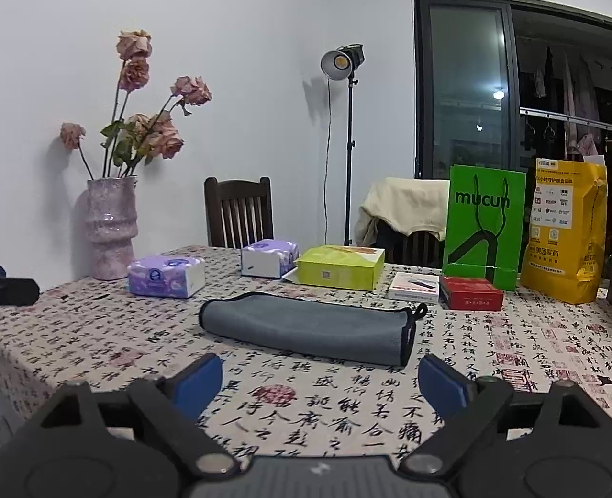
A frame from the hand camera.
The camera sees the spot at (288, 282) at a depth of 757 millimetres.
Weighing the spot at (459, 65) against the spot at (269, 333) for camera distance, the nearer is the spot at (269, 333).
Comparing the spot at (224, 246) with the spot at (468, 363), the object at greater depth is the spot at (224, 246).
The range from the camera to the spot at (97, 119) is 766 millimetres.
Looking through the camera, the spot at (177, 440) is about 59 millimetres away.
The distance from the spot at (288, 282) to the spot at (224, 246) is 605 millimetres.
